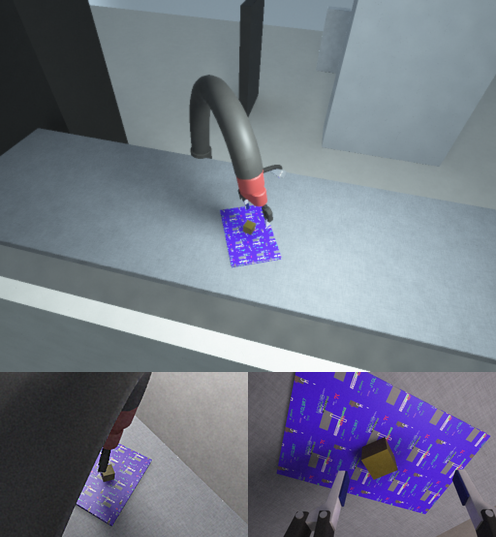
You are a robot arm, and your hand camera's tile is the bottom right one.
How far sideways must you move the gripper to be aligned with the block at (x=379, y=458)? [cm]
2.0 cm to the left.
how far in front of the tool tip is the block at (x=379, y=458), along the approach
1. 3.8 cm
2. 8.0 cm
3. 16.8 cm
1. 3.8 cm
